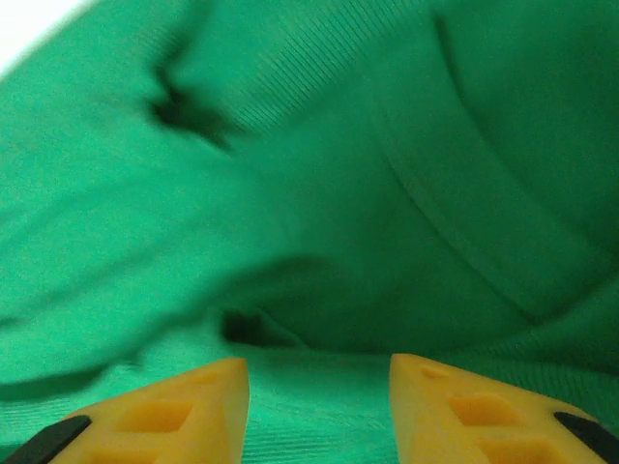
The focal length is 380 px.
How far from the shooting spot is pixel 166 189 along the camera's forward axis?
0.143 meters

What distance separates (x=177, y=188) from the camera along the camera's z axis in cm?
14.1

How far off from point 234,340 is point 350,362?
0.041 meters

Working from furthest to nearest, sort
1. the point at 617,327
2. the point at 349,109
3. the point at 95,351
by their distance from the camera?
the point at 95,351, the point at 349,109, the point at 617,327

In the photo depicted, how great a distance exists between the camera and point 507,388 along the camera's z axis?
7.1 cm

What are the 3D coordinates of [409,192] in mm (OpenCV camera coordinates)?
(29, -13, 111)

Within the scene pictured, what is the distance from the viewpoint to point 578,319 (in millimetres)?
96

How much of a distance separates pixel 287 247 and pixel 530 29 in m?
0.090

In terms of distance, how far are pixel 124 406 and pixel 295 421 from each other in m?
0.059

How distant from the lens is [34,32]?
166 millimetres

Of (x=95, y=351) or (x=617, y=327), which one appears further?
(x=95, y=351)

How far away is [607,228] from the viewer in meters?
0.094

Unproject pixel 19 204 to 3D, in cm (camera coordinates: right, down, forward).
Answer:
(-12.9, -1.4, 16.8)

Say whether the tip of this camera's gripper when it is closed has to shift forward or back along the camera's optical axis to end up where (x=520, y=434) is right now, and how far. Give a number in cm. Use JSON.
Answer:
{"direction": "back", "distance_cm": 3.6}

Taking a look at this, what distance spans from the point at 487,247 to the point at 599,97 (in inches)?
1.77

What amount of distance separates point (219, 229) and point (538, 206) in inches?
3.88

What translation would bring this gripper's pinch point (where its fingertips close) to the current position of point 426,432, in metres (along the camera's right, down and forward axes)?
(0.018, 0.000, -0.028)

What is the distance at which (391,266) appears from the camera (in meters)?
0.115

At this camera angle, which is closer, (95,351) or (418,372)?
(418,372)

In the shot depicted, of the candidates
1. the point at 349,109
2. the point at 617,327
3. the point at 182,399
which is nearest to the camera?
the point at 182,399

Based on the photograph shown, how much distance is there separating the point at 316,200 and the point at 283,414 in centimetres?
6.5

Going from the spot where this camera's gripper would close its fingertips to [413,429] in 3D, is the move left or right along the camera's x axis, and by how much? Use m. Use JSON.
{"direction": "right", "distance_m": 0.018}

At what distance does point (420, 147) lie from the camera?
4.31 inches

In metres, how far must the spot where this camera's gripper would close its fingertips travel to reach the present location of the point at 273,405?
0.027

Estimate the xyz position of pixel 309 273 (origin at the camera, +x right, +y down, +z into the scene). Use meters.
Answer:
(0.000, 0.012, 0.125)

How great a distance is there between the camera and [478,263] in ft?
0.347
